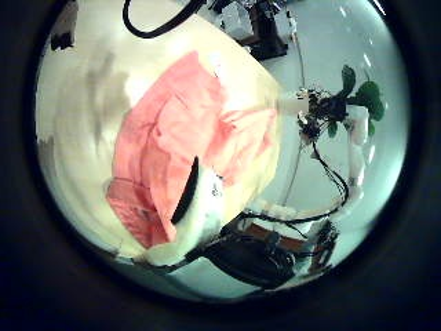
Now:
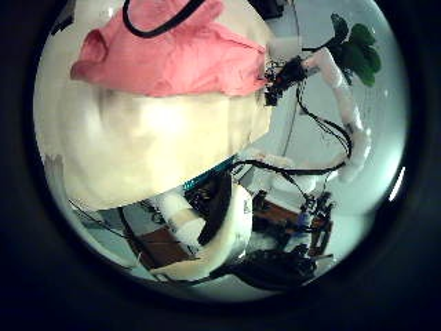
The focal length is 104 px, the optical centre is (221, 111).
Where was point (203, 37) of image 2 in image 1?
[226, 144]
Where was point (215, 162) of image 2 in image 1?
[229, 218]
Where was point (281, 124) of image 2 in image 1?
[287, 163]
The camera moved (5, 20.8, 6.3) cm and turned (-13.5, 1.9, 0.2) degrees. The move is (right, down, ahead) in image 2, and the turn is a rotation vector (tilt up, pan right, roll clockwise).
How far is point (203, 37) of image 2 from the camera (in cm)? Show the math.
Same point in image 1: (226, 144)
Lens distortion: too large to triangulate
Estimated depth ≈ 22.5 cm
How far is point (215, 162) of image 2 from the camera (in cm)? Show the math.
Same point in image 1: (229, 218)
Lens distortion: too large to triangulate
Estimated depth ≈ 38.7 cm
